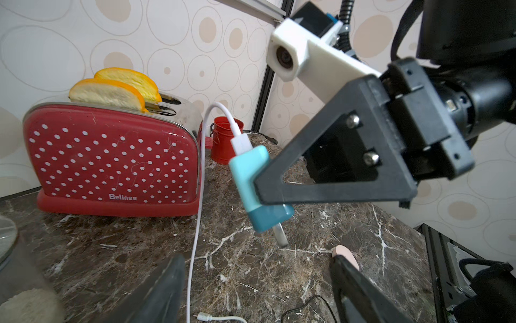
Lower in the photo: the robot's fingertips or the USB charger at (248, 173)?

the robot's fingertips

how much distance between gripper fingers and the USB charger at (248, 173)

4.5 centimetres

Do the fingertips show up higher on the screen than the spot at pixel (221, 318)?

yes

